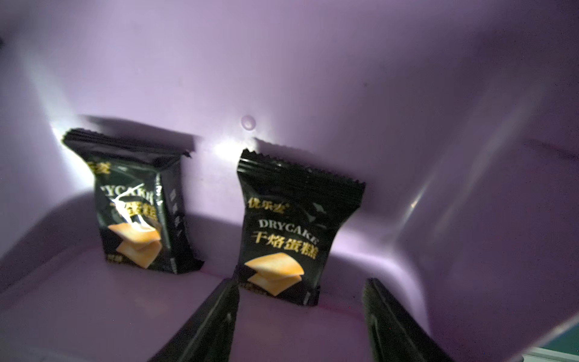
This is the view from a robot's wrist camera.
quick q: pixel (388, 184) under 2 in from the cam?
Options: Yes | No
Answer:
No
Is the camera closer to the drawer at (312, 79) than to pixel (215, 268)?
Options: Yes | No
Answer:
Yes
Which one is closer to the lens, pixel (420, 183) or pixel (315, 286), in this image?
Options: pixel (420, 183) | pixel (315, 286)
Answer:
pixel (420, 183)
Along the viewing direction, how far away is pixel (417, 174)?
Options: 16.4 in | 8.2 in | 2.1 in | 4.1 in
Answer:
4.1 in
